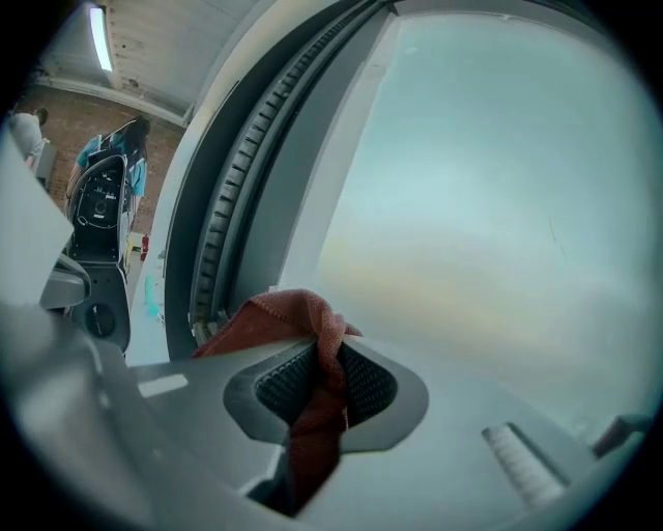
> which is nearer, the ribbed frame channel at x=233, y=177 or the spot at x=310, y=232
ribbed frame channel at x=233, y=177
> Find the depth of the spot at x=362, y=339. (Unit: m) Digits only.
0.094
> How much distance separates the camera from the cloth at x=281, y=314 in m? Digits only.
0.107
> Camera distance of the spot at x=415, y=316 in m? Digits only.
0.098
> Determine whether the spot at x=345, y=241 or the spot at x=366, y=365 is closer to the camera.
spot at x=366, y=365
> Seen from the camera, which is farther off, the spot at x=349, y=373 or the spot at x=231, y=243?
spot at x=231, y=243
